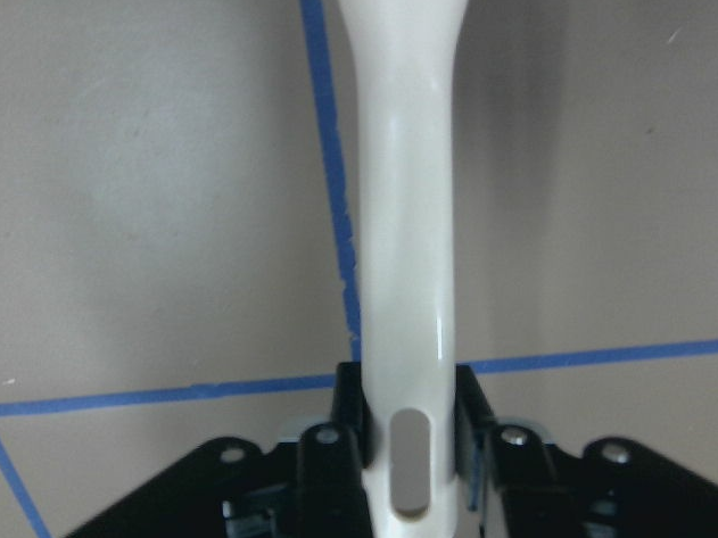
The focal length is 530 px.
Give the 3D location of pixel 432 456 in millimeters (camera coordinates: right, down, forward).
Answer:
(18, 47, 132)

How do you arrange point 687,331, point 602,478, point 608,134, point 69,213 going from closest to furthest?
point 602,478
point 608,134
point 69,213
point 687,331

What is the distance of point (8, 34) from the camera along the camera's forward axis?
0.24m

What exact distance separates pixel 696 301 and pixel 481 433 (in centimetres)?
23.2

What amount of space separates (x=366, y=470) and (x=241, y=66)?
185 mm

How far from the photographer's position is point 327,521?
0.08 m

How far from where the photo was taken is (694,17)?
228 mm

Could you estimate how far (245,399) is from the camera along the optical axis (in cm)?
32.1

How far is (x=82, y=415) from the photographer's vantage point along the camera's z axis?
0.33 meters

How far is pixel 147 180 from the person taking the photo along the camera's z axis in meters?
0.26

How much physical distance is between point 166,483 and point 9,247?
9.46 inches

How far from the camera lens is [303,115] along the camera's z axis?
24.8 centimetres

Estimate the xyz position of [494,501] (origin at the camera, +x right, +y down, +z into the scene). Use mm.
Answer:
(26, 45, 103)

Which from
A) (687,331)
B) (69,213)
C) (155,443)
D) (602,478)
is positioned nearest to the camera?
(602,478)

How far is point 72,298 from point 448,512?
244 millimetres

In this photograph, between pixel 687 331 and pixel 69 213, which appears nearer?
pixel 69 213

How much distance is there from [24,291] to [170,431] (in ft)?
0.38

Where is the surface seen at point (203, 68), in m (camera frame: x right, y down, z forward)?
(-0.070, -0.090, 0.240)

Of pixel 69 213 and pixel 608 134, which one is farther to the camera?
pixel 69 213

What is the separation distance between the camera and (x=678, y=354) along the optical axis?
30.4 cm

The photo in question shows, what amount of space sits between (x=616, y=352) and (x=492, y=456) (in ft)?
0.76

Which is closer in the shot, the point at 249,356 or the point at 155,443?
the point at 249,356

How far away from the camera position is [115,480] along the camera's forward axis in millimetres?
352
